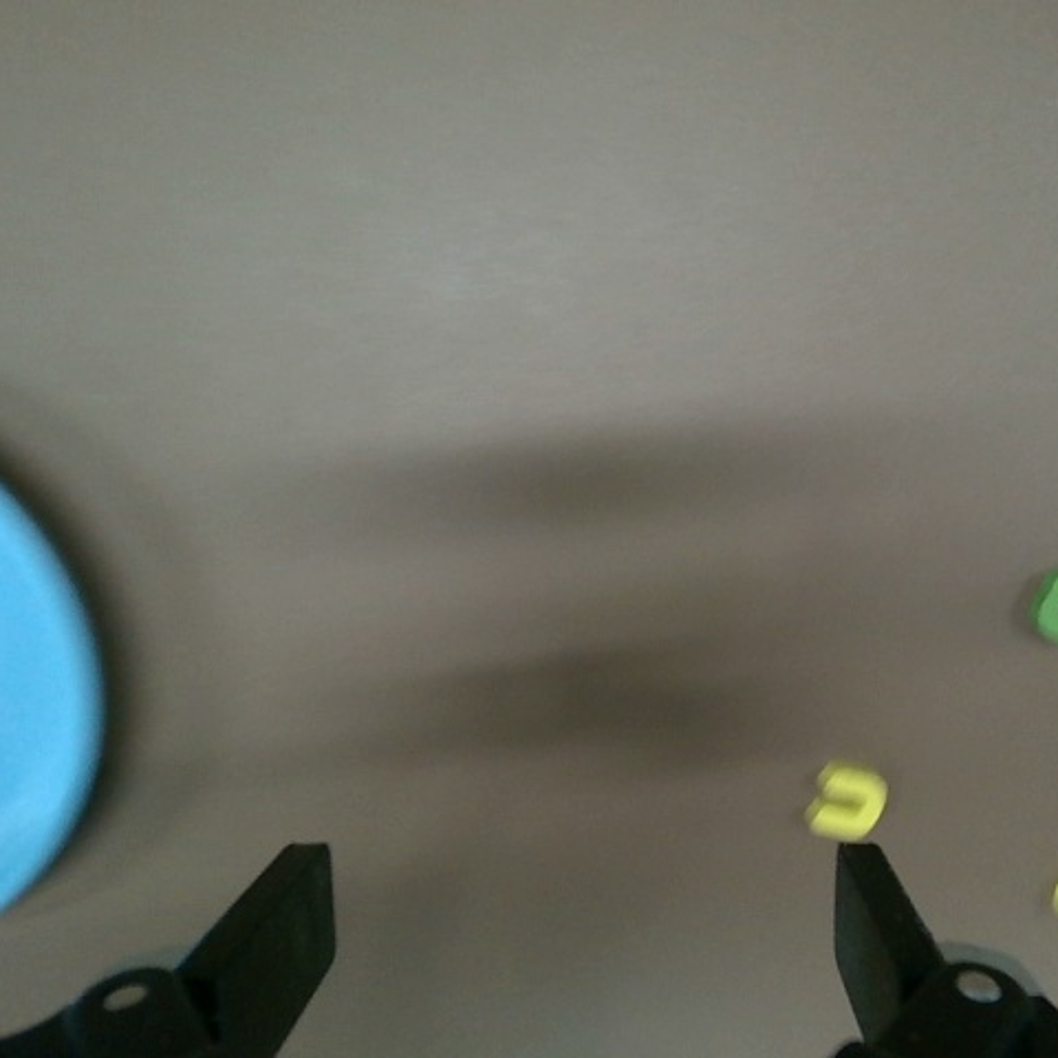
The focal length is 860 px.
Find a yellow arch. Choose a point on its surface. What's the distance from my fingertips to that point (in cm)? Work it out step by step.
Where the fingertips would meet: pixel (585, 861), depth ≈ 16.4 cm
Yellow arch: pixel (849, 799), depth ≈ 32.0 cm
Ahead = object depth - fingertip depth = 32.0 - 16.4 = 15.6 cm
Right of the fingertips ≈ 8.9 cm
Down from the fingertips ≈ 3.6 cm
Total distance = √(ahead² + right² + down²) = √(15.6² + 8.9² + 3.6²) = 18.3 cm
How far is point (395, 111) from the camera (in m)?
0.258
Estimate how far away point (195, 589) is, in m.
0.281
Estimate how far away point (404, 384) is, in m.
0.275
